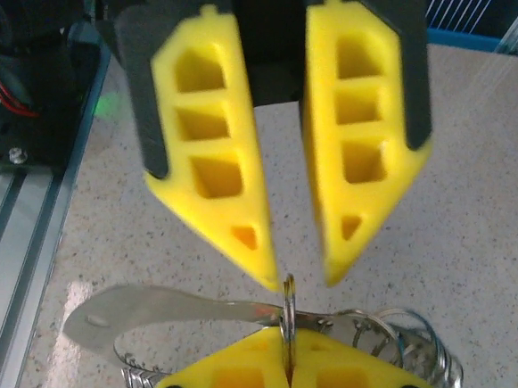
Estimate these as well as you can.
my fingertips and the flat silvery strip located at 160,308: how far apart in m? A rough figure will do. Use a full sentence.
Right now, the flat silvery strip located at 160,308 is 0.19 meters from the gripper tips.

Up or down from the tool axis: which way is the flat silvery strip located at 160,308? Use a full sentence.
To aim directly at the flat silvery strip located at 160,308, the end effector must shift, in its own frame, down.

